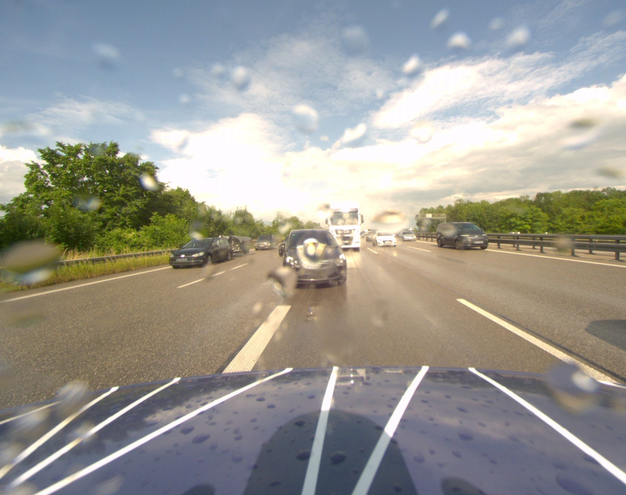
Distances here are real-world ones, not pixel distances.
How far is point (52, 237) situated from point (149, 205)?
684 inches

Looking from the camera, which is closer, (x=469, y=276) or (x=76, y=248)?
(x=469, y=276)

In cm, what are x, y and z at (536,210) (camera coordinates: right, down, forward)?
(5196, -847, 5634)

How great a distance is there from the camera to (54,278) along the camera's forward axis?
1047cm

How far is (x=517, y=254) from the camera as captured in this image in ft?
45.9

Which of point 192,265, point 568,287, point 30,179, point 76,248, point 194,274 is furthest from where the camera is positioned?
point 30,179

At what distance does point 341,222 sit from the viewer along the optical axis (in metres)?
22.5

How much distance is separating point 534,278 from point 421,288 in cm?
389

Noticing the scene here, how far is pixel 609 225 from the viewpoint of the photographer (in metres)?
43.1

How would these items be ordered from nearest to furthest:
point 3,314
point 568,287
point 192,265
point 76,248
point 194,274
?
point 568,287
point 3,314
point 194,274
point 192,265
point 76,248

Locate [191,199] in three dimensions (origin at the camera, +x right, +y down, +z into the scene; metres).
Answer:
(-16.35, -6.72, 37.78)

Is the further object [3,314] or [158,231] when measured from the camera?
[158,231]

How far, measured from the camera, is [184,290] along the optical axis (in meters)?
8.55

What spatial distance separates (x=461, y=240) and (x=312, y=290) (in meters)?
14.0

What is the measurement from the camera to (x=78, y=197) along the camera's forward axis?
2412 cm

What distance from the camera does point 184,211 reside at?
106 ft

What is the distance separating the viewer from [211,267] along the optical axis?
14.1m

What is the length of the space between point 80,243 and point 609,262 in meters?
25.2

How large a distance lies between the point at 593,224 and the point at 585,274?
62245 mm

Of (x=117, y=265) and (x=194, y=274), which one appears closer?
(x=194, y=274)

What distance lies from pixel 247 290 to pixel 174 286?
2.97 metres

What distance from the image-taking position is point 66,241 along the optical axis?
14.6 meters

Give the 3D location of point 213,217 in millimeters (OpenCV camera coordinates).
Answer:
(-10656, -3308, 29873)
